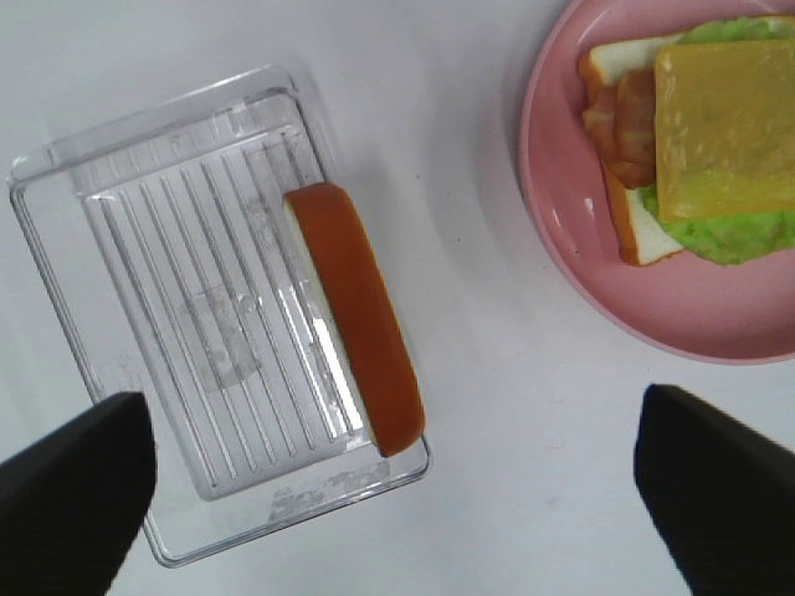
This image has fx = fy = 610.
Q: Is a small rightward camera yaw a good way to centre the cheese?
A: yes
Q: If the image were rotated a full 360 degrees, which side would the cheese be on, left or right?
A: right
